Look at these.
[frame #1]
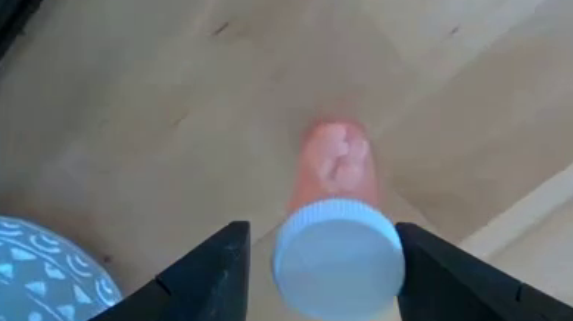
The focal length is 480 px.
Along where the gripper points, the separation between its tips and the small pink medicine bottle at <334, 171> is 27 mm.
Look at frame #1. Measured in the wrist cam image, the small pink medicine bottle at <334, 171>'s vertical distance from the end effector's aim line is 9 mm up.
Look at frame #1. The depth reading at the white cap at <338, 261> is 92 mm.
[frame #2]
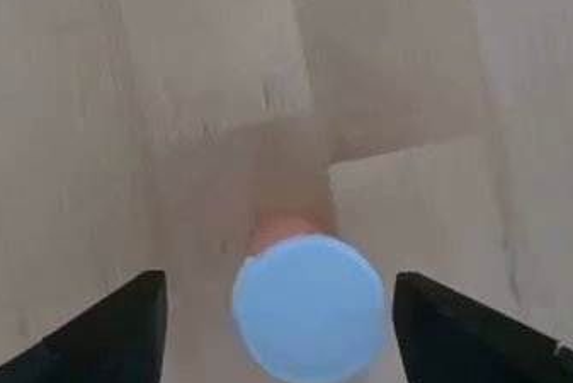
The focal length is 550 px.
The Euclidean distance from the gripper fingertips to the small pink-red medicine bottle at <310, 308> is 14 mm.
